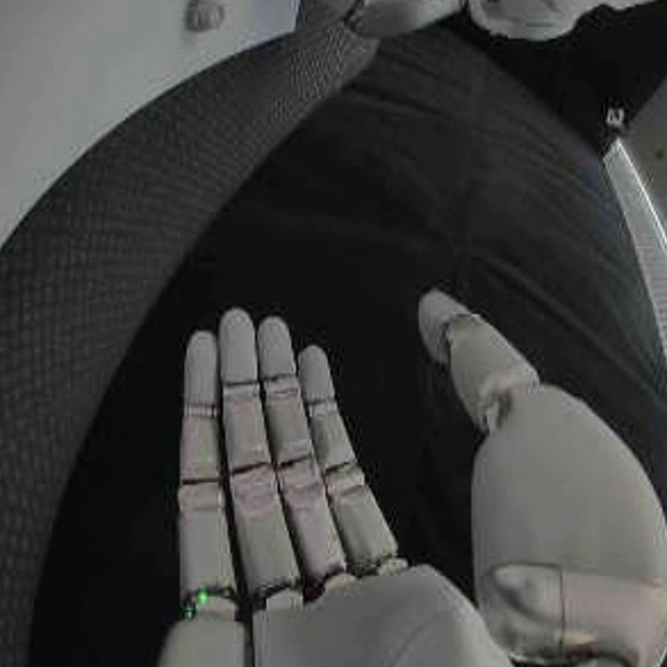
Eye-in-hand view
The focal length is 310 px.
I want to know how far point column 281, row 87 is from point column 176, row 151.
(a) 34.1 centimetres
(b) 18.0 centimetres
b
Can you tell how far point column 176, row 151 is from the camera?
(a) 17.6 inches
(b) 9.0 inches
b
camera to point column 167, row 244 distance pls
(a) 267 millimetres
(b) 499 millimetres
a
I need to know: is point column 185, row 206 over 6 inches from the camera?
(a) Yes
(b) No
a
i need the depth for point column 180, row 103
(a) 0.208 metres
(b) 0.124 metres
a
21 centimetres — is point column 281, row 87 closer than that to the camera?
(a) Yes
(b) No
b
